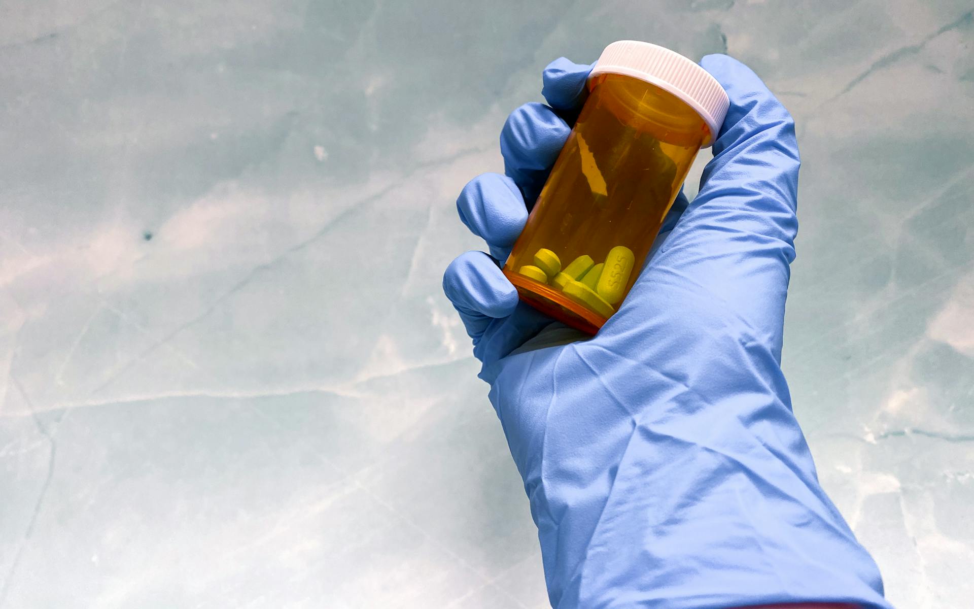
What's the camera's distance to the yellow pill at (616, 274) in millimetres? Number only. 290
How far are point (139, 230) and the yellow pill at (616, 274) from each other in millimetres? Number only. 209
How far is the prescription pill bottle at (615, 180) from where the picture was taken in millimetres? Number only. 291
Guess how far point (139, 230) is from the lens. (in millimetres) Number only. 391
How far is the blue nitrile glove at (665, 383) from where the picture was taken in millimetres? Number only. 283
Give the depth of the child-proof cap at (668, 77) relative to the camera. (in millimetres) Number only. 272
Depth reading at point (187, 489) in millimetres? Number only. 371
